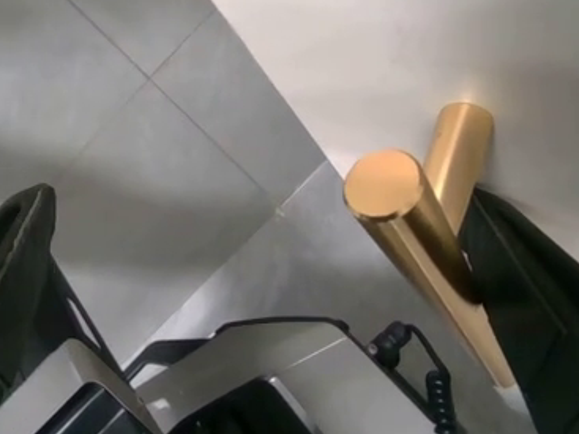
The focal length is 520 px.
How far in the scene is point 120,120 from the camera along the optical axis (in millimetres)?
675

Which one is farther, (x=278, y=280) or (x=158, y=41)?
(x=278, y=280)

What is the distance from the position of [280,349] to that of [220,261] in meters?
0.324

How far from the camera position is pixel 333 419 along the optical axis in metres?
0.667

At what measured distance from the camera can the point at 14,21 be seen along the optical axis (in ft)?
1.707

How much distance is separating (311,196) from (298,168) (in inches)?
2.40

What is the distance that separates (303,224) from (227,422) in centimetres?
39.4

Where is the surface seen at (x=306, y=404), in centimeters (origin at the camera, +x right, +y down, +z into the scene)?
(1.9, 24.4, 68.1)

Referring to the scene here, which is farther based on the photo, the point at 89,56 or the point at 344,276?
the point at 344,276

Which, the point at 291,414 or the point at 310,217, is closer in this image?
the point at 291,414

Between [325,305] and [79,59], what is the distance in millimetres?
551

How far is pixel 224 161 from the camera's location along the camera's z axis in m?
0.837

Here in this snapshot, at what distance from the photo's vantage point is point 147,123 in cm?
70.4

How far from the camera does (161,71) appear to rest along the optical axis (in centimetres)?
66.5

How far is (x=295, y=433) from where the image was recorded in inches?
26.23

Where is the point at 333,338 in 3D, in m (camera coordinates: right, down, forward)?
(0.054, 0.158, 0.689)

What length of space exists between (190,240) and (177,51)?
36.3 centimetres

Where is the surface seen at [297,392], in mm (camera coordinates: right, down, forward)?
(7, 232, 691)

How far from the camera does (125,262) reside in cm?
85.4

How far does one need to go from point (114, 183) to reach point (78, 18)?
9.99 inches

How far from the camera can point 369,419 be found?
648 millimetres
